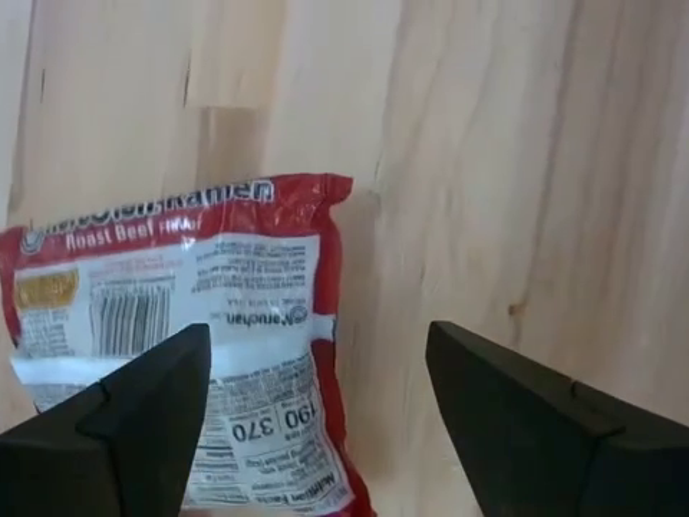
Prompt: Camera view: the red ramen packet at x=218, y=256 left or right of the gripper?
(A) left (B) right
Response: (A) left

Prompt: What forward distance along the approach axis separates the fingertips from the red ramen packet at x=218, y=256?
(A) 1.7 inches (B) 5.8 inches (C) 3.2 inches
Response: (A) 1.7 inches

